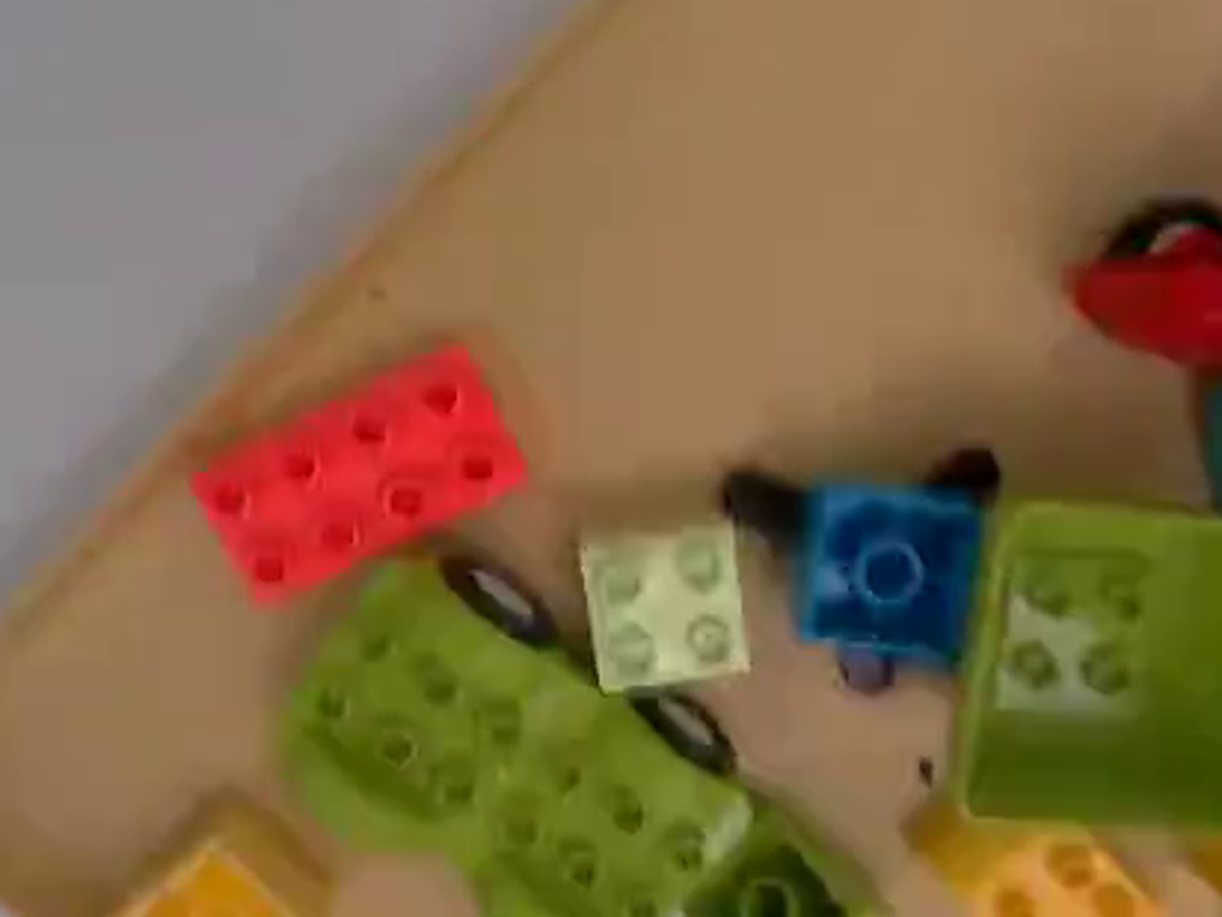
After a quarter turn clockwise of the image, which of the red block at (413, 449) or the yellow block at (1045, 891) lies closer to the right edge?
the red block
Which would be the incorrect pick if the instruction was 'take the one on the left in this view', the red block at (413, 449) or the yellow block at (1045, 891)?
the yellow block
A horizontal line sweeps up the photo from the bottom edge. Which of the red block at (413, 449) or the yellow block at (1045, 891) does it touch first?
the yellow block
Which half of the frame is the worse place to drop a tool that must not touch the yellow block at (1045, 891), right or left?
right
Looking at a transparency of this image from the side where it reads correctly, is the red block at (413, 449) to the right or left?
left
